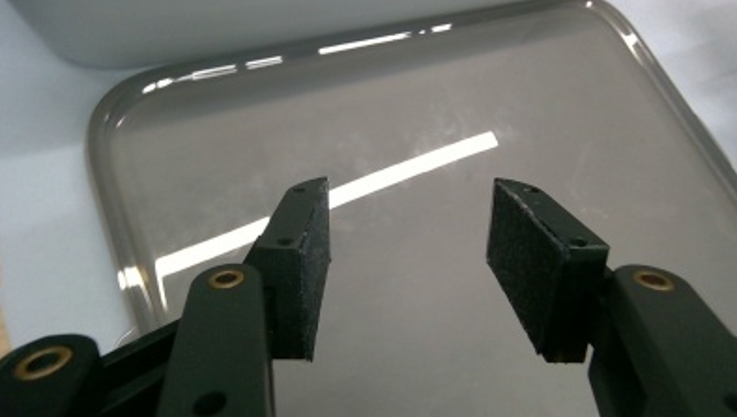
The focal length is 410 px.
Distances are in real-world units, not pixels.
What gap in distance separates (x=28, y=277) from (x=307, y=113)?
117 millimetres

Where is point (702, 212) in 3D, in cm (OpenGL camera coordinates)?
(18.5, -0.2, -22.3)

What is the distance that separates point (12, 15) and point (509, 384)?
9.76 inches

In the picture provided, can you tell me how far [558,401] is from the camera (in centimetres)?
16.5

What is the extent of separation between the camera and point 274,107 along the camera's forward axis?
17.7 centimetres

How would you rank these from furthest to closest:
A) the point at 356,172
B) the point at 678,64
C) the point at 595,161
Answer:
the point at 678,64, the point at 595,161, the point at 356,172

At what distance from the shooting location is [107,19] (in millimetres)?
136

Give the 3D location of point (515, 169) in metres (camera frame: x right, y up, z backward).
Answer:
(0.073, 0.019, -0.201)

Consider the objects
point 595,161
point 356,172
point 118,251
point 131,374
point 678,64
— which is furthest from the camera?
point 678,64

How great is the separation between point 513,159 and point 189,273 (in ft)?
0.510

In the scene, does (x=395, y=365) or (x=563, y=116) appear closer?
(x=395, y=365)

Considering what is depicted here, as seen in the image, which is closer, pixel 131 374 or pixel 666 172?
pixel 131 374

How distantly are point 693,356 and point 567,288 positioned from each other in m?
0.022

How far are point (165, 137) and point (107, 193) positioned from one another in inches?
1.17

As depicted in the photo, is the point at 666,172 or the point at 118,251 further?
the point at 666,172

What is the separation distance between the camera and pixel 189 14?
147 millimetres

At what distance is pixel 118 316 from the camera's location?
5.40 inches

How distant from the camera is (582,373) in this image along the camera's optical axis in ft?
0.566

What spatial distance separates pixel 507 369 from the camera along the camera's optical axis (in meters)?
0.165

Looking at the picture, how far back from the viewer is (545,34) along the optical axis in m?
0.240

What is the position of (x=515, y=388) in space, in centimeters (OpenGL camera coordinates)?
(5.9, -7.2, -16.3)

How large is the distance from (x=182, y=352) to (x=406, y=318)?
0.117 metres

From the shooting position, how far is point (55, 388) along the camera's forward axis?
0.164 feet
